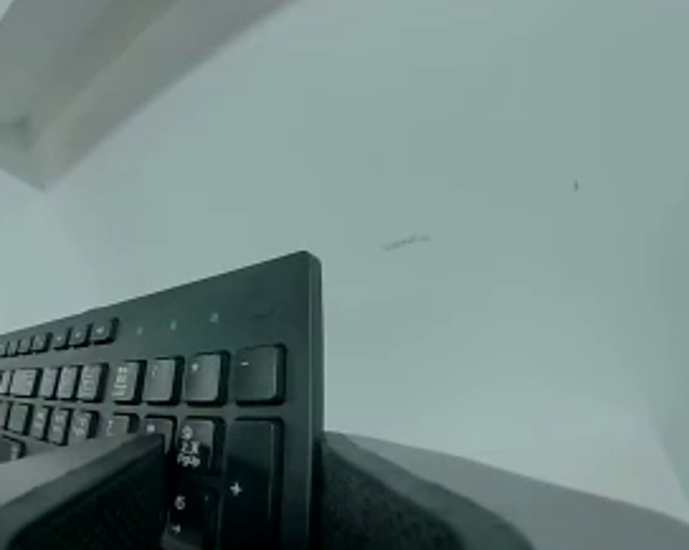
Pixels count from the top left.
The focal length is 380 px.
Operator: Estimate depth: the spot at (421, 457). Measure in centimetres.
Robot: 9.1 cm from the camera.
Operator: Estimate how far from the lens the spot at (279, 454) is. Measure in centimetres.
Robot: About 9.9 cm.
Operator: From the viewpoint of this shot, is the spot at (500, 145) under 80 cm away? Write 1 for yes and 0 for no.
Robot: 1
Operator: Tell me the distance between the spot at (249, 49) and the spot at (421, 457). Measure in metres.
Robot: It's about 0.536 m.
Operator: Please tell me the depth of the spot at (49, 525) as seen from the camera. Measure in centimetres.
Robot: I'd estimate 5.4 cm.
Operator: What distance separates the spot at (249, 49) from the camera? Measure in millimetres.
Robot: About 466 mm.
